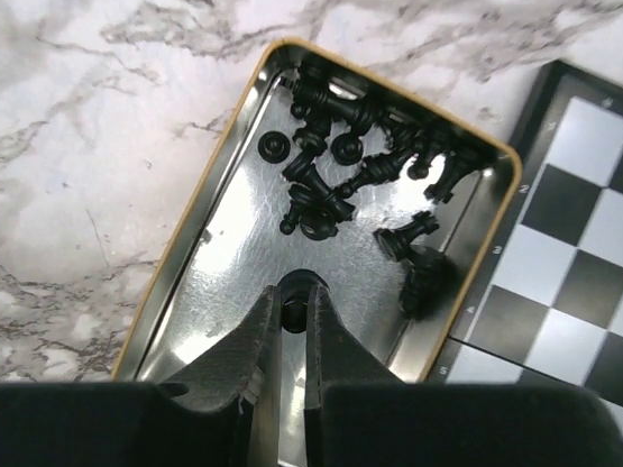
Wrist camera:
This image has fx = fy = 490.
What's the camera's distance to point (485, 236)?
20.0 centimetres.
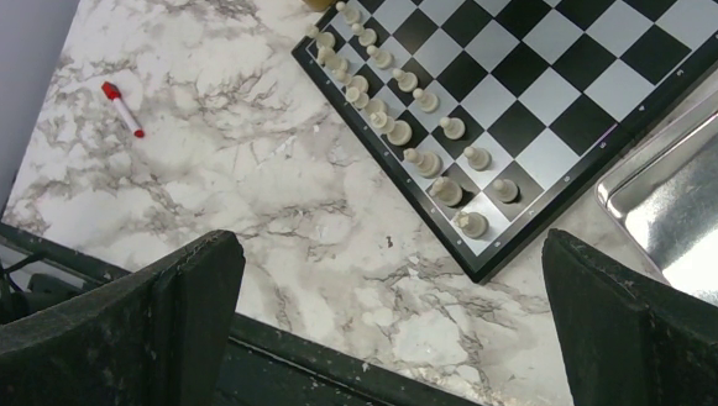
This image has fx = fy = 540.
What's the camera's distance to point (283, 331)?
46.5 centimetres.
